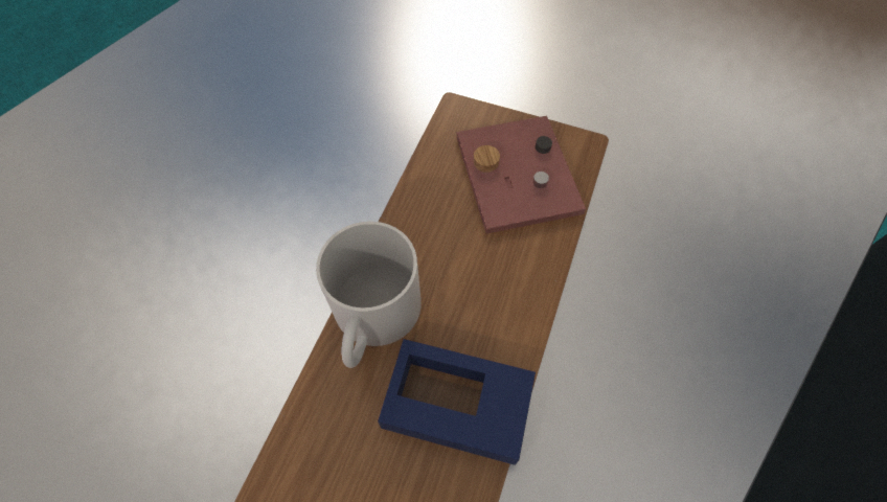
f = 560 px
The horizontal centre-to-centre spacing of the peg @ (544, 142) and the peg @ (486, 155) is 7 cm.
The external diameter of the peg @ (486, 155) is 3 cm.
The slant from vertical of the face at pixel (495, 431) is 90 deg.
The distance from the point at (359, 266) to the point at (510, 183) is 20 cm.
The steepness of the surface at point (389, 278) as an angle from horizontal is 0 deg.
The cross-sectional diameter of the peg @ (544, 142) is 2 cm.
